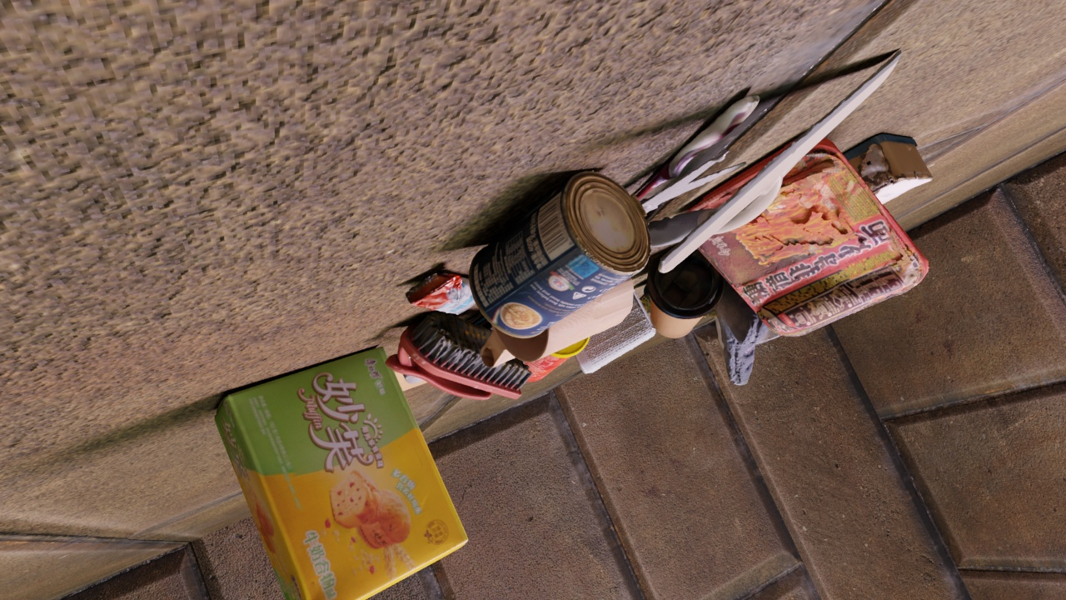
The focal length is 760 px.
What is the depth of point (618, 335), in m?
1.027
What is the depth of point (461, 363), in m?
0.707
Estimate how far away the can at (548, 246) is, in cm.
51.9
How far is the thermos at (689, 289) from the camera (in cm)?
96.6
